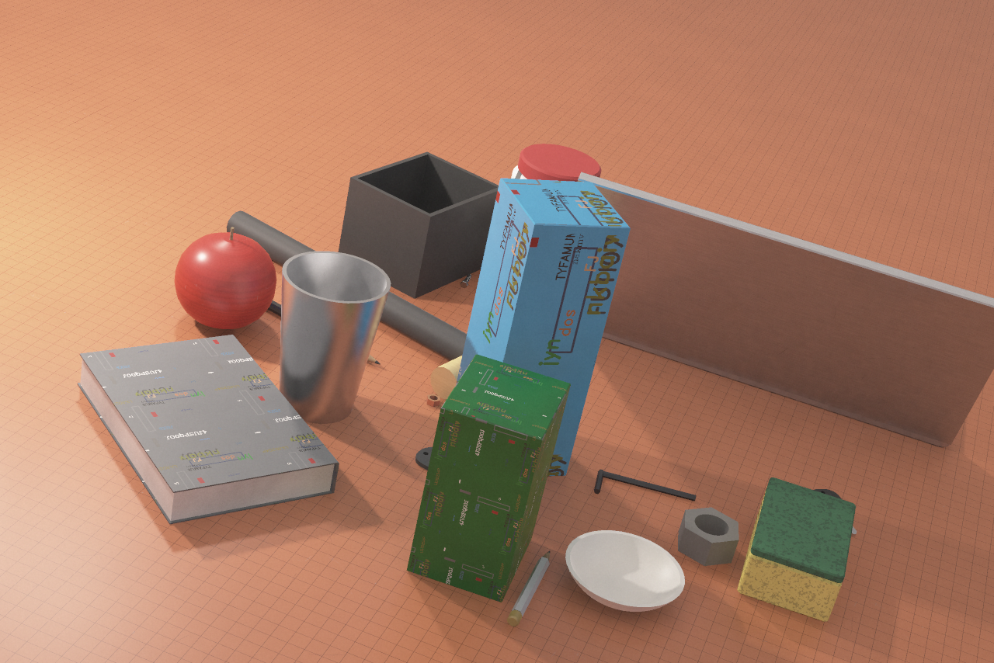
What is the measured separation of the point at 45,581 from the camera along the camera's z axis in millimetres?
946

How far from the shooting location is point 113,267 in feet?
4.27

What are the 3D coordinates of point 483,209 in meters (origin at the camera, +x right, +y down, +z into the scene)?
(-0.012, -0.108, 1.388)

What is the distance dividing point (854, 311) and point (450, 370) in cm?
31.0

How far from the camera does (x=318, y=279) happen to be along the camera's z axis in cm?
116.3

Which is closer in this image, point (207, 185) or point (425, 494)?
point (425, 494)

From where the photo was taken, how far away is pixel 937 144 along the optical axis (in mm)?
2003

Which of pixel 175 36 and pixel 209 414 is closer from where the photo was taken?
pixel 209 414

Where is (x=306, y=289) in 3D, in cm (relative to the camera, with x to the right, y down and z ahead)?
(-14.1, -3.1, 116.2)

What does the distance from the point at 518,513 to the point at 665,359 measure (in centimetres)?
40.0

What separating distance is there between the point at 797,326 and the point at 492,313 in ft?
0.90

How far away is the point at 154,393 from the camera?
1.10 metres

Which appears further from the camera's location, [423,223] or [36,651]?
[423,223]

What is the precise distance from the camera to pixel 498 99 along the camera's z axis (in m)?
1.83

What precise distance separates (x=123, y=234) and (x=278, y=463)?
388mm

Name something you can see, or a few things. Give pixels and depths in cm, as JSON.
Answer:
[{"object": "nut", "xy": [432, 400], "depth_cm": 120.6}, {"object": "box", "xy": [487, 476], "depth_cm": 97.6}]

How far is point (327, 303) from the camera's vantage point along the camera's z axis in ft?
3.59

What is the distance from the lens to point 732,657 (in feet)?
3.32
